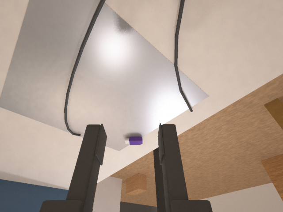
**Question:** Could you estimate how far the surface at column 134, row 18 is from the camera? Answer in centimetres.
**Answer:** 17 centimetres

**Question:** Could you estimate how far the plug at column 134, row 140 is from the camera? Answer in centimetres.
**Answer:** 34 centimetres

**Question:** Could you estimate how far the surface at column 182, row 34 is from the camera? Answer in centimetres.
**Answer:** 18 centimetres

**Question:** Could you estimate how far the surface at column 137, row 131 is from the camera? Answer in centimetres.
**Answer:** 33 centimetres

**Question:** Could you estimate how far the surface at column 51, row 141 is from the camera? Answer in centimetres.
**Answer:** 36 centimetres

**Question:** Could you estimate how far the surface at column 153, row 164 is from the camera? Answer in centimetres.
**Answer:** 263 centimetres

